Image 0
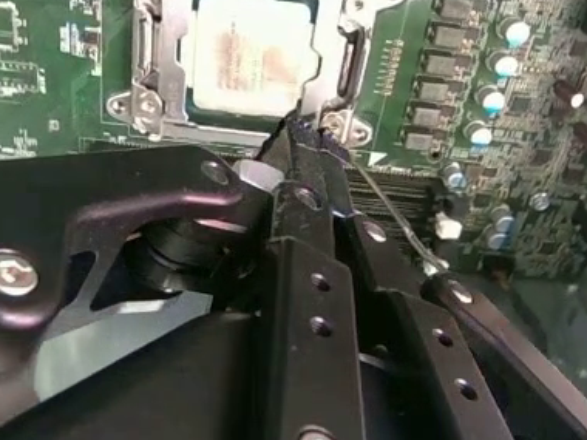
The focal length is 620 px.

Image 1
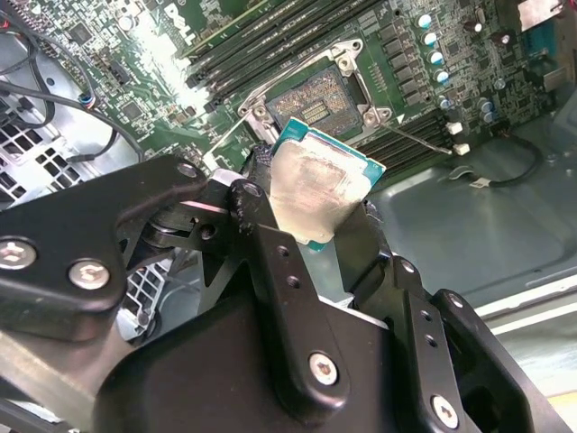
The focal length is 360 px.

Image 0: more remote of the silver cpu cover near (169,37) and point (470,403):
the silver cpu cover near (169,37)
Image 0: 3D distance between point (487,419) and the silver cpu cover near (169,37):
17.0cm
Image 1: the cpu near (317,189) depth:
14.5cm
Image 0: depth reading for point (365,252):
11.8cm
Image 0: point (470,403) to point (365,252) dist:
4.1cm
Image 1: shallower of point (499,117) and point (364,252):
point (364,252)
